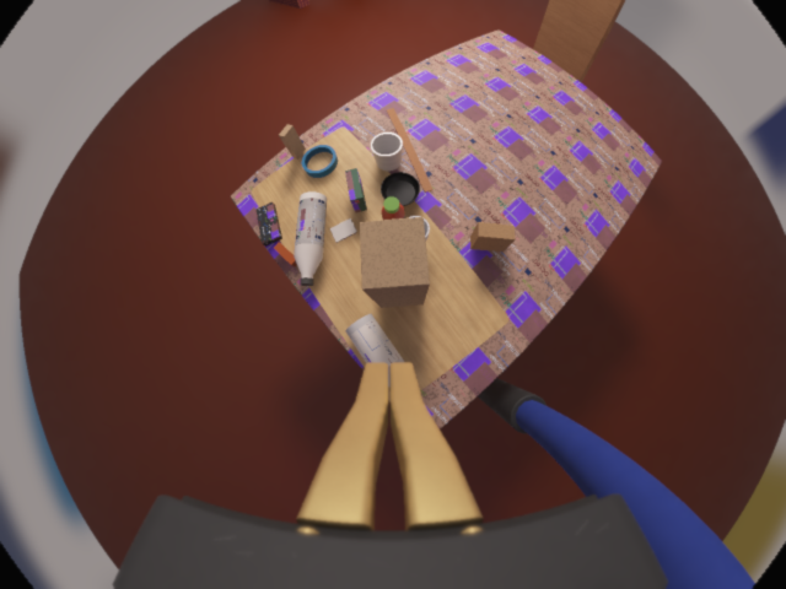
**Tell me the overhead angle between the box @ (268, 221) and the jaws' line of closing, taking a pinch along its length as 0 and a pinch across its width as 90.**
70 degrees

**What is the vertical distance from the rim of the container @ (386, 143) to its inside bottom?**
2.7 inches

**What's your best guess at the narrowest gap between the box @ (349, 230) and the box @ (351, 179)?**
0.7 inches

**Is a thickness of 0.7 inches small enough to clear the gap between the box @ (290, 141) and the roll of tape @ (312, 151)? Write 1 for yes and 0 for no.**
1

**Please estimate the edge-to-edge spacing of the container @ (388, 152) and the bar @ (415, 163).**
0.7 inches

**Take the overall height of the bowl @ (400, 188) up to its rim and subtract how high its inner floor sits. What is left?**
0.8 inches

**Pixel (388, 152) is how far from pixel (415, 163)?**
3.1 inches

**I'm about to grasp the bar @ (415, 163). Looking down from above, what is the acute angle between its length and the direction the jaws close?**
72 degrees

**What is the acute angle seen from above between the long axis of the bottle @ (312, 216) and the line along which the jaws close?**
90 degrees

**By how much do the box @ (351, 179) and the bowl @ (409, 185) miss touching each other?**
1.6 inches

